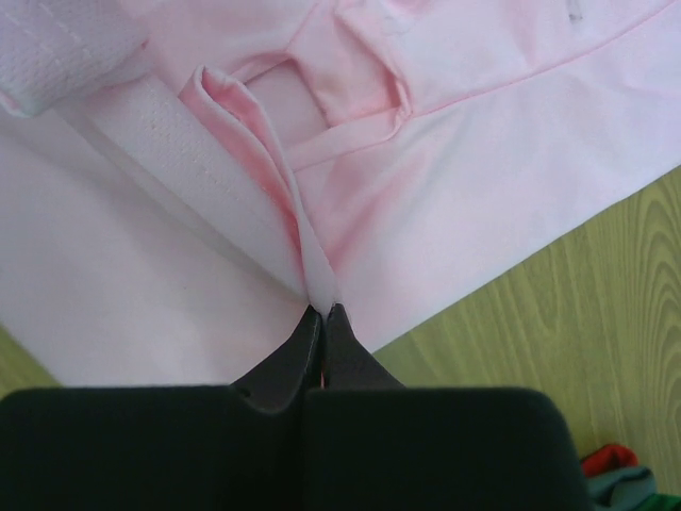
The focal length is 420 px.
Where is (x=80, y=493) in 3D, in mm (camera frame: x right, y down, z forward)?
(-18, 16, 29)

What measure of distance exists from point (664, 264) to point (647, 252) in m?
0.02

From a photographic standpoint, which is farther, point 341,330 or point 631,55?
point 631,55

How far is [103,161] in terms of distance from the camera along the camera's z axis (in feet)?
0.51

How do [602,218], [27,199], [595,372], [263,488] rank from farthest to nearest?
1. [595,372]
2. [602,218]
3. [27,199]
4. [263,488]

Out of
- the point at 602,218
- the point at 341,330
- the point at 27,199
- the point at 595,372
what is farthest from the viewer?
the point at 595,372

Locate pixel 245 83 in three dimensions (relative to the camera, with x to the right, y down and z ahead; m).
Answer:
(-0.040, -0.070, 0.168)

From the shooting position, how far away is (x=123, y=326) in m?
0.18

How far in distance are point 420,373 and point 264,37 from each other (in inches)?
7.39

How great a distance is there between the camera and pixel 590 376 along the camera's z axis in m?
0.26

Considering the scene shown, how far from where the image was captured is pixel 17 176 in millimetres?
159

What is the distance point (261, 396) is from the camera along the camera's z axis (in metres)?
0.07

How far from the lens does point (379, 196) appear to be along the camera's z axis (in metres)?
0.18

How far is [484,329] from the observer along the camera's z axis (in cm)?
24.0

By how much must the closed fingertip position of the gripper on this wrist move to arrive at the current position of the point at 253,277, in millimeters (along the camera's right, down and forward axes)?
(-32, -11, 28)

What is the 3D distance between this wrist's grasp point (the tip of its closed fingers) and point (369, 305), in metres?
0.05

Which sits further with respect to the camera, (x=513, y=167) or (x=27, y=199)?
(x=513, y=167)

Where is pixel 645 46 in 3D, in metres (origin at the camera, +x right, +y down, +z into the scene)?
(0.139, -0.097, 0.190)

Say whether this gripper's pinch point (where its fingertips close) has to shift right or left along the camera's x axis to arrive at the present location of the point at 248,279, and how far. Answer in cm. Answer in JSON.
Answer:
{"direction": "left", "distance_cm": 3.4}

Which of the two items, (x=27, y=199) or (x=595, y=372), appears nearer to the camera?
(x=27, y=199)

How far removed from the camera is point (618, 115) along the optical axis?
0.20 metres

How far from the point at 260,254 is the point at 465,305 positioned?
0.433 feet

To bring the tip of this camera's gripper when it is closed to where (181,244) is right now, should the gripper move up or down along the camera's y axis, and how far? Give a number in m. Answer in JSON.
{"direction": "up", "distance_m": 0.025}

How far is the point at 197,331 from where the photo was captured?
18.9 cm

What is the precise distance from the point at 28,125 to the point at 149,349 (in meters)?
0.10

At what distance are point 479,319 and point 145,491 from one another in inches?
9.00

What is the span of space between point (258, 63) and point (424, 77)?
0.07 metres
